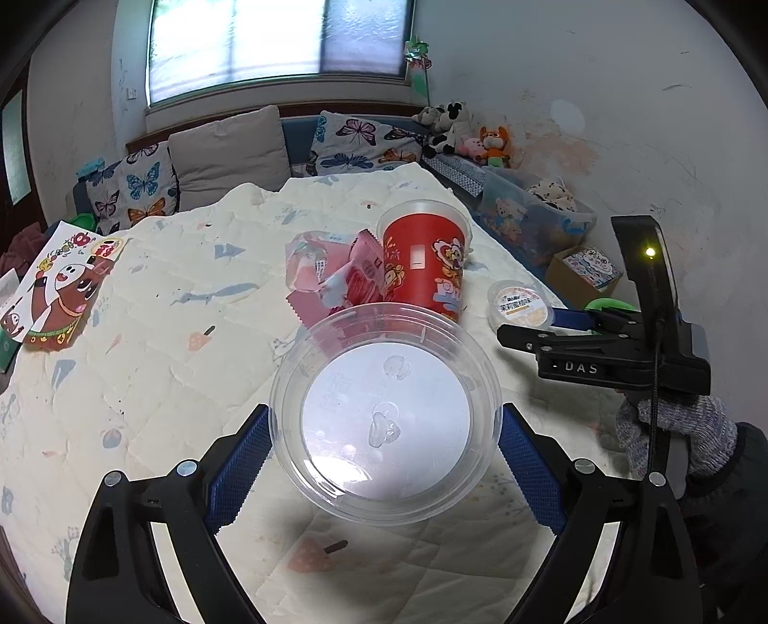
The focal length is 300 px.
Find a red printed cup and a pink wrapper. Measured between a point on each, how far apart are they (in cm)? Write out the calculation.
Red printed cup: at (425, 237), depth ≈ 22.9 cm
Pink wrapper: at (326, 282), depth ≈ 20.7 cm
Gap across the image ≈ 8.5 cm
Depth gap = 22.9 − 20.7 = 2.2 cm
Total distance = √(gap across the image² + depth gap²) = √(8.5² + 2.2²) = 8.8 cm
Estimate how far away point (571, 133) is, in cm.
82.6
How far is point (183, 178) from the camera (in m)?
1.096
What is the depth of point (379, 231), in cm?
26.9
